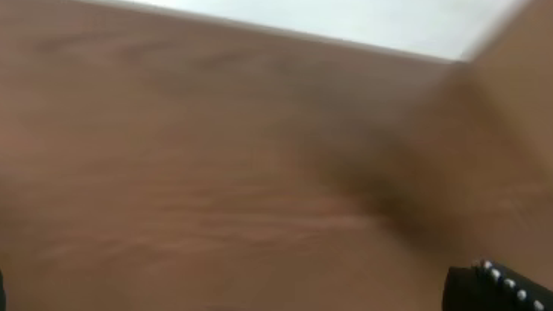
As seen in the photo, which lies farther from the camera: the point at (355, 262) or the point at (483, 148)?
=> Comparing how far the point at (355, 262) and the point at (483, 148) are from the camera, the farther is the point at (483, 148).
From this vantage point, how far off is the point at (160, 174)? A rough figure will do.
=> The point at (160, 174) lies at roughly 468 mm from the camera.
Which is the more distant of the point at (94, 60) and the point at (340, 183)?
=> Out of the point at (94, 60) and the point at (340, 183), the one further from the camera is the point at (340, 183).
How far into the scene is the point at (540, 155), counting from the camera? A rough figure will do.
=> The range from the camera to the point at (540, 155) is 978 mm.
